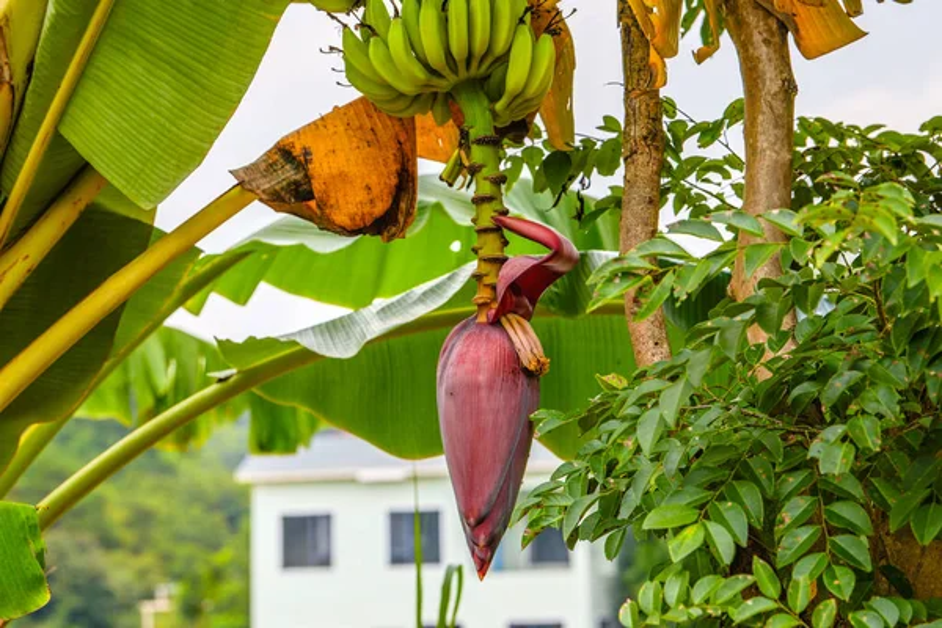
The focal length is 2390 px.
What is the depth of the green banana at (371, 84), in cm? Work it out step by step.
Edges: (343, 60), (400, 94)
Physical size ≈ 7.5 cm
Apparent size = √((400 − 343)² + (94 − 60)²) = 66 px
Distance from the camera = focal length × physical size / apparent size = 2390 × 7.5 / 66 = 271.6 cm
